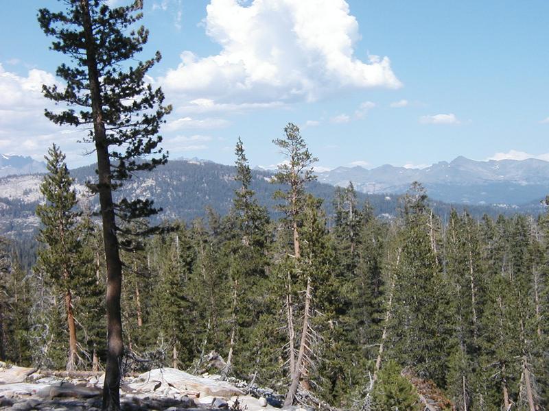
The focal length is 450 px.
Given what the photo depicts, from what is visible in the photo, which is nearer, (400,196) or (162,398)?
(162,398)

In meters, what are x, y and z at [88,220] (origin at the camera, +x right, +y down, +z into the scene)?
(-11.35, 0.90, 27.56)

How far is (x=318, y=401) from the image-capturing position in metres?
20.5

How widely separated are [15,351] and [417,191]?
170 feet

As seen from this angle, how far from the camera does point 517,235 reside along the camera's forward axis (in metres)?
75.7

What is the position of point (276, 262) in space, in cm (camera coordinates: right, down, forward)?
(10, 338, 2656)

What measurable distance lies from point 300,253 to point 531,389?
70.3 ft

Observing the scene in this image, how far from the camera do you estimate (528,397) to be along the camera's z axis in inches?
1235

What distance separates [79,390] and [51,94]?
28.0ft

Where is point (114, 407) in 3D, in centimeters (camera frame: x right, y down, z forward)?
(-402, 511, 1135)

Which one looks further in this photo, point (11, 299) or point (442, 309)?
point (11, 299)

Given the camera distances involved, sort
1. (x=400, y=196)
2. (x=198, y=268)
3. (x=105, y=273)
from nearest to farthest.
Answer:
(x=105, y=273) < (x=198, y=268) < (x=400, y=196)

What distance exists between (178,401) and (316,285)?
397 inches

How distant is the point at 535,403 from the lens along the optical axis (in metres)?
32.9

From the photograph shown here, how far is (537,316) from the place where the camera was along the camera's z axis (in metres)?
32.3

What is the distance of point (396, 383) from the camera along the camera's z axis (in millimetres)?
19906

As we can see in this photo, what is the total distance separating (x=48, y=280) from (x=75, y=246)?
2.74 m

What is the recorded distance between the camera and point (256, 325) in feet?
95.5

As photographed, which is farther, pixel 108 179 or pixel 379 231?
pixel 379 231

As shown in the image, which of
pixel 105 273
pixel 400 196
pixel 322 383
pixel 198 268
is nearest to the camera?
pixel 322 383

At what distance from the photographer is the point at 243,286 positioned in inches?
1212

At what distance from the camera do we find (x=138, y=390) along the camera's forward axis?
15.1 m

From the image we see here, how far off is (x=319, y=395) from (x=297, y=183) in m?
11.7
